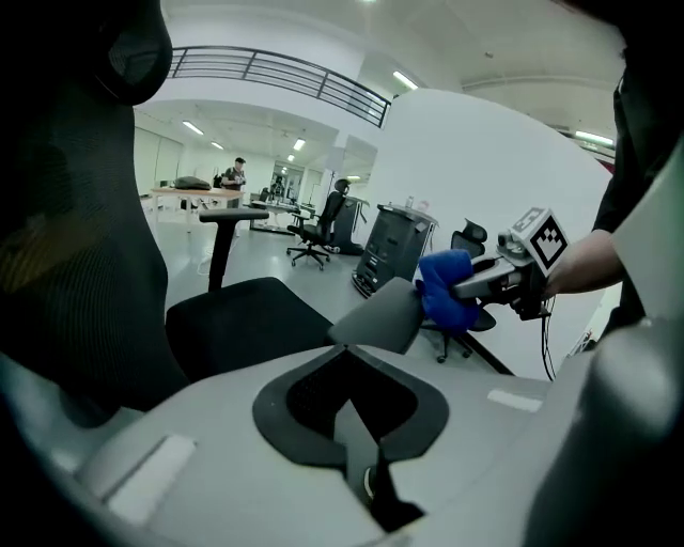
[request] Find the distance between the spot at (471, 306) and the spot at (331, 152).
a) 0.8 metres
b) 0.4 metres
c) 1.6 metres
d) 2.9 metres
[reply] d
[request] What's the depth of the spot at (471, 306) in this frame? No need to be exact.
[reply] 0.2 metres
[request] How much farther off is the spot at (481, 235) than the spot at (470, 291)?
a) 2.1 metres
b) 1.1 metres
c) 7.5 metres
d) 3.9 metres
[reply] b
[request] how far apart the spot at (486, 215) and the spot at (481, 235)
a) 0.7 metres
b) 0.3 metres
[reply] b
